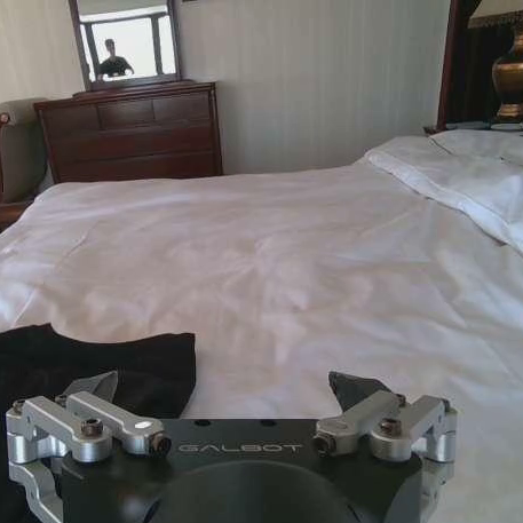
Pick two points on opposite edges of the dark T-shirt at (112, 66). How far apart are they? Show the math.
Actual span ≈ 21.0 cm
Edges: (99, 68), (129, 64)
Apparent span = √((129 − 99)² + (68 − 64)²) = 30 px
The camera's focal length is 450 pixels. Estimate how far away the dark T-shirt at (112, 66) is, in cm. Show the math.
Distance from the camera = focal length × actual span ÷ apparent span = 450 × 21.0 ÷ 30 = 315.0 cm
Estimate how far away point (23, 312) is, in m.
0.701
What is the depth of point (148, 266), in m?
0.830
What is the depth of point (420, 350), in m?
0.535
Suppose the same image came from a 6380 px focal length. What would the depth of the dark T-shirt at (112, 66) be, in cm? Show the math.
Distance from the camera = focal length × actual span ÷ apparent span = 6380 × 21.0 ÷ 30 = 4466.0 cm
